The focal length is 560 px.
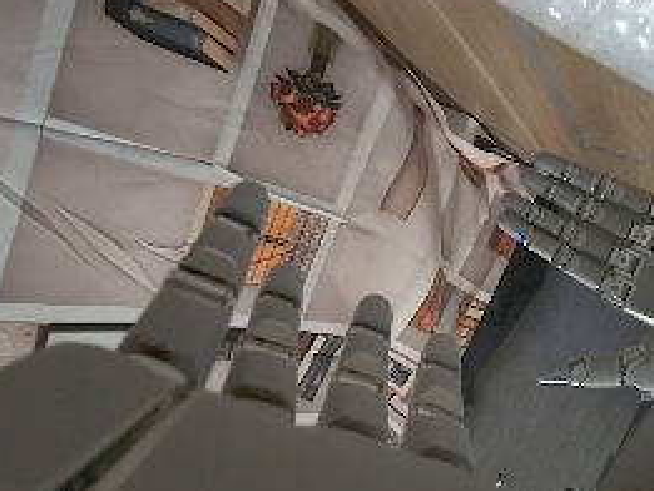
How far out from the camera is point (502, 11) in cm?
48.1

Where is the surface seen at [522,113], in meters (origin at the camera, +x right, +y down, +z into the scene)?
(0.263, -0.161, 0.720)

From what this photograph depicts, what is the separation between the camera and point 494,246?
107.3cm

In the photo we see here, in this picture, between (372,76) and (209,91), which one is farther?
(372,76)

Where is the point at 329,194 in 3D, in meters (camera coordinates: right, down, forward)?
(0.010, -0.060, 0.750)

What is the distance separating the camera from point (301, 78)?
2.179 ft

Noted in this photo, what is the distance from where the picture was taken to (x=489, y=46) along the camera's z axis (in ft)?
1.863

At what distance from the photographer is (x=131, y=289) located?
62.1 centimetres

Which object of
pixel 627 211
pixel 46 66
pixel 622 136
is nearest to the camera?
pixel 627 211

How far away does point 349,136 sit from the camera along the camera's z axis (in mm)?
738

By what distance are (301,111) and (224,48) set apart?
11.6 centimetres

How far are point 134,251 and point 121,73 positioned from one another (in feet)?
0.522

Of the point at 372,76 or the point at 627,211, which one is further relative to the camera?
the point at 372,76

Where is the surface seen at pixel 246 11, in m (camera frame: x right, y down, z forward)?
(-0.072, -0.213, 0.599)

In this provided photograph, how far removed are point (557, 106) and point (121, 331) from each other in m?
0.533

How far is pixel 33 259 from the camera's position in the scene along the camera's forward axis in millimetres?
554

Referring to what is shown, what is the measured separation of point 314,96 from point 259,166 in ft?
0.332

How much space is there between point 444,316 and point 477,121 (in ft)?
1.136

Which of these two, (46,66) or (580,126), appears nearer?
(46,66)

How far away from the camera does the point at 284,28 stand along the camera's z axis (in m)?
0.632

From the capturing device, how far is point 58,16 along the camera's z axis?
504 millimetres

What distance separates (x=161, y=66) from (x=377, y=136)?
11.82 inches

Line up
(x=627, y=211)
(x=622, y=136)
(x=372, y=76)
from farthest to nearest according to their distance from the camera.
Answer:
(x=372, y=76) → (x=622, y=136) → (x=627, y=211)
